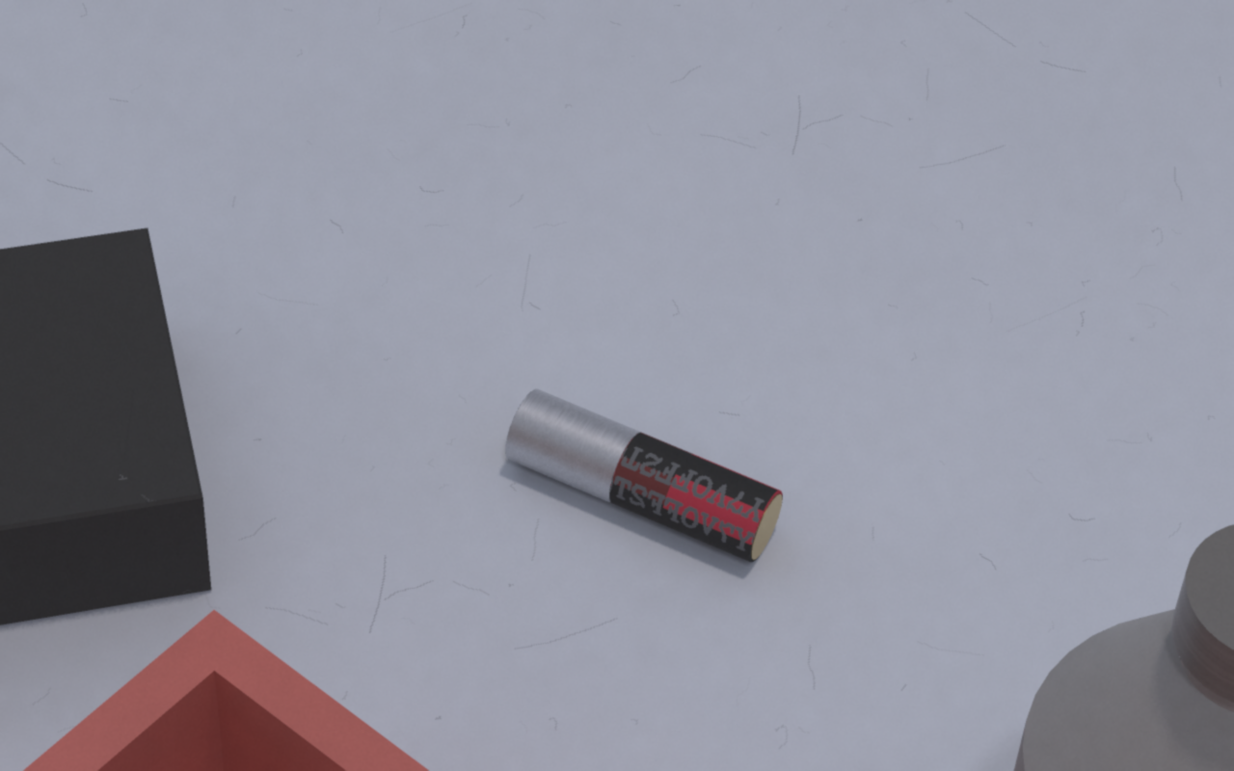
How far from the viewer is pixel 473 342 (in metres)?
0.782

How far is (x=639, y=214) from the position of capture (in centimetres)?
81.4

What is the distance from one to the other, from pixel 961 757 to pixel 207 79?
0.282 meters

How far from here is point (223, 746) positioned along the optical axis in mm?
642

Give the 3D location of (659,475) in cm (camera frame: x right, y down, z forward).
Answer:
(1.0, 2.1, 73.5)

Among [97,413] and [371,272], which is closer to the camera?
[97,413]

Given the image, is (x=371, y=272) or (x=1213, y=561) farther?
(x=371, y=272)

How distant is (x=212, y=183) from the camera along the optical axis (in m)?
0.815

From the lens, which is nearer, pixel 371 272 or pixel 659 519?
pixel 659 519

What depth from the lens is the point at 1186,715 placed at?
21.01 inches

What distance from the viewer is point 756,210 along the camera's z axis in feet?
2.679

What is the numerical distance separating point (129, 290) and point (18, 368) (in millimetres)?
34

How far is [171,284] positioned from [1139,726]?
13.08 inches

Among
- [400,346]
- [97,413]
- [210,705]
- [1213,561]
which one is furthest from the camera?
[400,346]

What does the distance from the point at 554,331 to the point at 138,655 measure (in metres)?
0.139

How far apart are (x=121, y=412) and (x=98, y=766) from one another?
0.130 metres

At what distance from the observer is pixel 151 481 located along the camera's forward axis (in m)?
0.704

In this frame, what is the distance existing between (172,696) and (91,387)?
12.4cm

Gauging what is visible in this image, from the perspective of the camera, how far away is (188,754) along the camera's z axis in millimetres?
633

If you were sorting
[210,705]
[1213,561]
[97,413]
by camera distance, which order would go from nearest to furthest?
1. [1213,561]
2. [210,705]
3. [97,413]

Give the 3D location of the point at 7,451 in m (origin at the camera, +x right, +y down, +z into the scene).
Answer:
(-0.137, 0.015, 0.708)

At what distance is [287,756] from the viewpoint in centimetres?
62.3

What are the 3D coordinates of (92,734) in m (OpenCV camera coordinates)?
(-0.102, 0.068, 0.611)
